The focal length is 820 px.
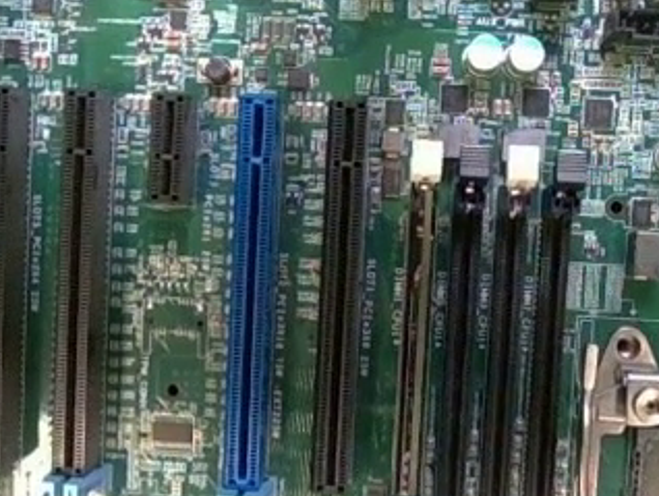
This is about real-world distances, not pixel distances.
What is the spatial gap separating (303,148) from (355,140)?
0.014 m

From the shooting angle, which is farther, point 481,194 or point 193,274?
point 193,274

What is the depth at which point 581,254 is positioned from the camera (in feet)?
0.618

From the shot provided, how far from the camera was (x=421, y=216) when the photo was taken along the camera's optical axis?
0.604 feet

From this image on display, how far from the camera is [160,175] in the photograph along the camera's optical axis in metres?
0.189

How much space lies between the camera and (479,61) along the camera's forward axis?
0.603ft

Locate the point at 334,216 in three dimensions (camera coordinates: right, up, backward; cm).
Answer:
(0.1, 0.7, -18.7)

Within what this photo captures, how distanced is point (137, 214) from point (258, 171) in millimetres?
33

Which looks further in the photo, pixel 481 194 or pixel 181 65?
pixel 181 65

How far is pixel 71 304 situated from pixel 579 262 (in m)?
0.118

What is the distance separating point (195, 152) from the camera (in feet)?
0.640

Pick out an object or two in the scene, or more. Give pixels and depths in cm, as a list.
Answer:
- motherboard (173, 407): 19.6 cm
- ram (417, 343): 18.8 cm

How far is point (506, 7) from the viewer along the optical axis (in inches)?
7.48

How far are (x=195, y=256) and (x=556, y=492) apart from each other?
0.334ft

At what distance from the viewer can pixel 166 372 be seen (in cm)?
19.6

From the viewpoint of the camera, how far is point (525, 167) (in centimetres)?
17.1

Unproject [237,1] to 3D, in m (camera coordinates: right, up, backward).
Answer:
(-0.022, 0.058, -0.195)
